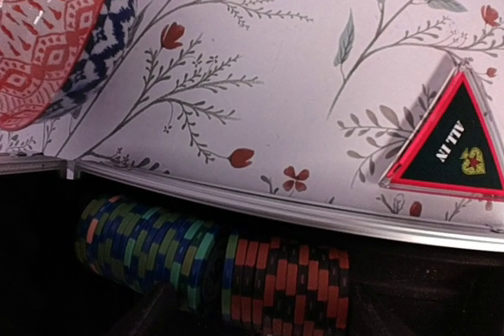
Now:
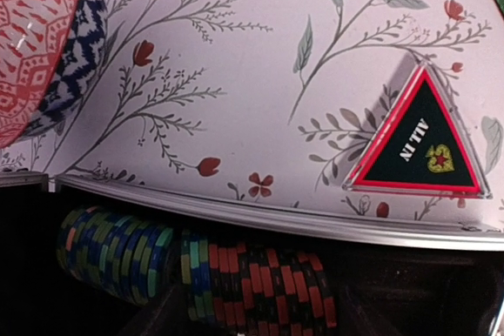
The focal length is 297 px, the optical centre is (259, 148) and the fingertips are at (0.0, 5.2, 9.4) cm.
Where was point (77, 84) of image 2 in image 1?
[105, 64]
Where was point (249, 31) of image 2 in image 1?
[288, 20]
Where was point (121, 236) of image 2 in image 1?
[149, 229]
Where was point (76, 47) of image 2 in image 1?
[107, 24]
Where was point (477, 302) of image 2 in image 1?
[501, 303]
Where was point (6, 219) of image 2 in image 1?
[20, 208]
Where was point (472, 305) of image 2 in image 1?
[497, 305]
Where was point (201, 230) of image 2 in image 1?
[233, 223]
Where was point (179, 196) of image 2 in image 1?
[207, 187]
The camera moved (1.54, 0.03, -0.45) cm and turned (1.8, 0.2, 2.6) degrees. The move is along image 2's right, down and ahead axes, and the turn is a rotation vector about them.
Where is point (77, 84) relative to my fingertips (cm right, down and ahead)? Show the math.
Match in image 1: (105, 64)
Lens distortion: too large to triangulate
Depth by eye: about 11.6 cm
Right of the camera: about -8.3 cm
Down from the camera: about -2.9 cm
From the fingertips = (right, down, depth) - fingertips = (-8.3, -2.9, 11.6) - (0.0, 5.2, 9.4) = (-8.3, -8.1, 2.2) cm
If I closed now, would that point be between the fingertips? no
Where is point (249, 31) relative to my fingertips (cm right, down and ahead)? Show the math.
Match in image 1: (288, 20)
Lens distortion: small
With the camera's turn undone = (288, 20) rotated by (-1.8, -0.2, -2.6) degrees = (281, 30)
Shift in x = 281 - 249 = 32 px
Pixels from centre = 281 - 259 = 22 px
Depth = (focal length * move right - pixels from centre * move ahead) / shift = (297 * 1.54 - 22 * (-0.45)) / 32 = (457.38 - (-9.9)) / 32 = 467.28 / 32 = 14.6 cm
Right of the camera: about -0.5 cm
Down from the camera: about -6.0 cm
From the fingertips = (right, down, depth) - fingertips = (-0.5, -6.0, 14.6) - (0.0, 5.2, 9.4) = (-0.5, -11.2, 5.2) cm
If I closed now, would that point be between the fingertips? no
